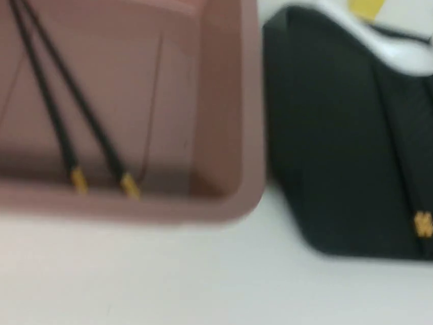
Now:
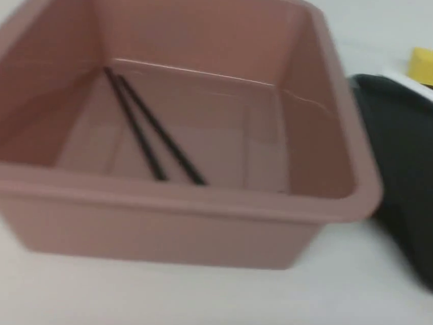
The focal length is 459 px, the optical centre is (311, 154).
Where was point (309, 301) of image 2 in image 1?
[198, 260]
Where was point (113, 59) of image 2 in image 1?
out of view
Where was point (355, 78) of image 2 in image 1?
[285, 10]
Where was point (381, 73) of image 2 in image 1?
[315, 5]
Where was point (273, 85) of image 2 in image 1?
[195, 10]
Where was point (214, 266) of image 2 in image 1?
[109, 225]
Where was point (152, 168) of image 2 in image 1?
[52, 113]
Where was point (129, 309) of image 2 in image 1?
[22, 270]
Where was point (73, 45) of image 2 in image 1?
out of view
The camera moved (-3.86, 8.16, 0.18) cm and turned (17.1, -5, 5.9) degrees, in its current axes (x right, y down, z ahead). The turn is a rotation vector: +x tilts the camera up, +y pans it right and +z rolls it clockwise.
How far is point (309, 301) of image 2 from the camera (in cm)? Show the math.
Same point in image 1: (198, 260)
Lens distortion: small
Corrected for the turn = (198, 260) rotated by (-17.1, 5, -5.9) degrees = (249, 427)
Disparity in y = 427 - 301 = 126 px
Pixels from centre = 427 - 154 = 273 px
Depth = (focal length * move down - pixels from centre * move ahead) / disparity = (459 * 8.16 - 273 * 0.18) / 126 = (3745.44 - 49.14) / 126 = 3696.3 / 126 = 29.3 cm
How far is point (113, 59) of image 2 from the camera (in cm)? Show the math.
Same point in image 1: out of view, so can't triangulate
Depth by eye: about 44.1 cm
